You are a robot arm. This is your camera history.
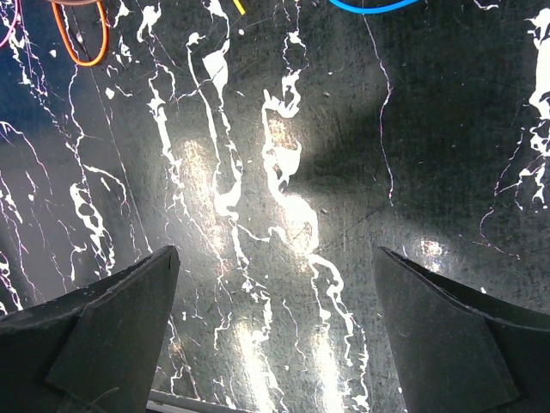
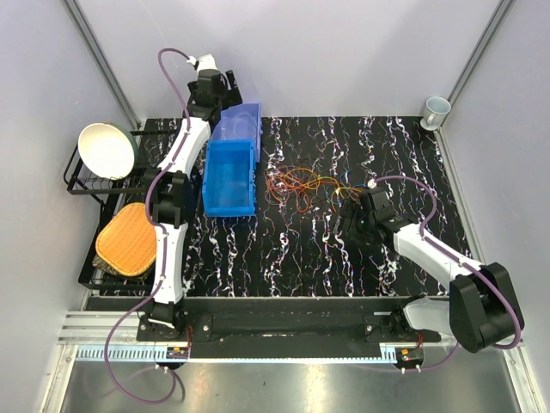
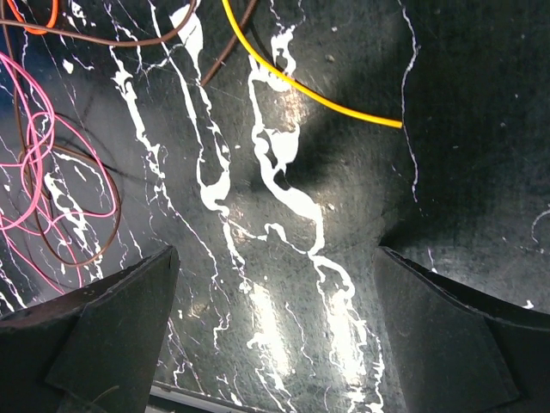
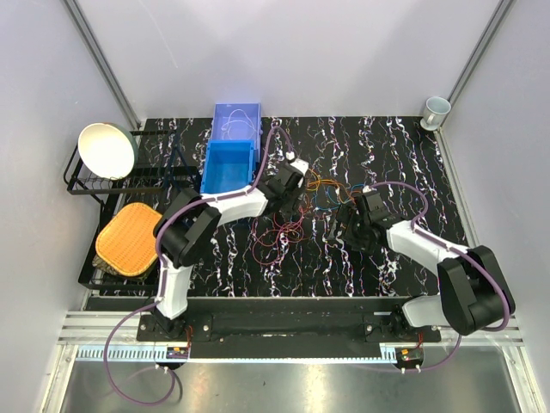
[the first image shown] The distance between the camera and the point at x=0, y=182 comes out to 28.6 cm.
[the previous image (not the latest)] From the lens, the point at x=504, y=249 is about 12.9 cm away.
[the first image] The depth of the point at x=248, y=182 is 19.6 cm.
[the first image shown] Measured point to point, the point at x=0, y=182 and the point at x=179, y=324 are 19.8 cm apart.
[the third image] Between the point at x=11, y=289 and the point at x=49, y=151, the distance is 21.5 cm.
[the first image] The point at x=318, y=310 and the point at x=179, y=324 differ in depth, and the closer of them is the point at x=318, y=310.
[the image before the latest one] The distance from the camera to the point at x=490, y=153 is 11.6 cm.
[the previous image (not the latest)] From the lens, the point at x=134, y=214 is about 20.7 cm away.
